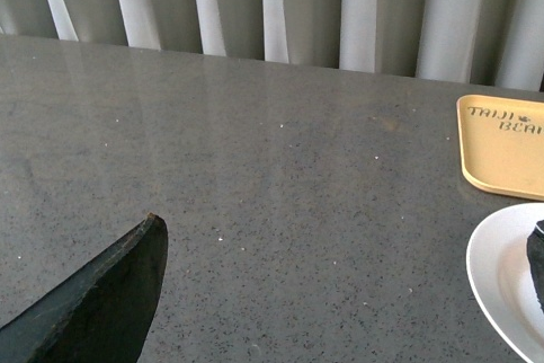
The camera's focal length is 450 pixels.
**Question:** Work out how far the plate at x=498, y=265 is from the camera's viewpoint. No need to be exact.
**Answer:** The camera is separated from the plate at x=498, y=265 by 38 centimeters.

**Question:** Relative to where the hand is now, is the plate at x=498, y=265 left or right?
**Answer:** For alignment with the plate at x=498, y=265, the direction of travel is right.

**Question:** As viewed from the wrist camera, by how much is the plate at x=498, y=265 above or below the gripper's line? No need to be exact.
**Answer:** In end-effector coordinates, the vertical delta from the gripper's pointing axis to the plate at x=498, y=265 is 22 centimeters down.

